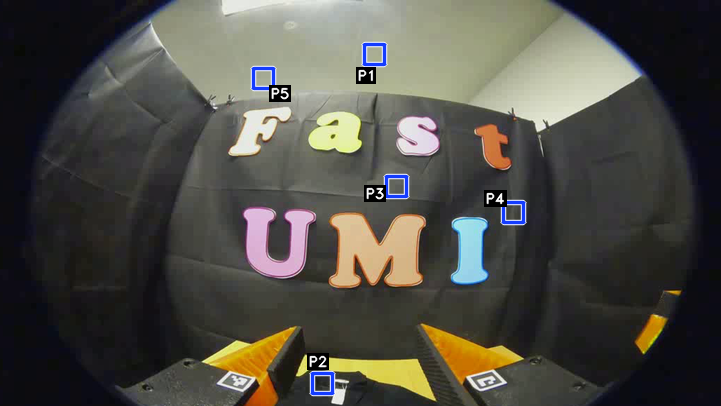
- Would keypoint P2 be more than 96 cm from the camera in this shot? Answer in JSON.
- {"result": false}
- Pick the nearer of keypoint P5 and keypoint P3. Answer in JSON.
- {"result": "keypoint P3"}
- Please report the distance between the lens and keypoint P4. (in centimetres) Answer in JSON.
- {"result_cm": 75.7}
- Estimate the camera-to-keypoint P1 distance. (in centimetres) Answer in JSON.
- {"result_cm": 167.7}
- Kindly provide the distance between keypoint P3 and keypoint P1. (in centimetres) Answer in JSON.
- {"result_cm": 179.6}
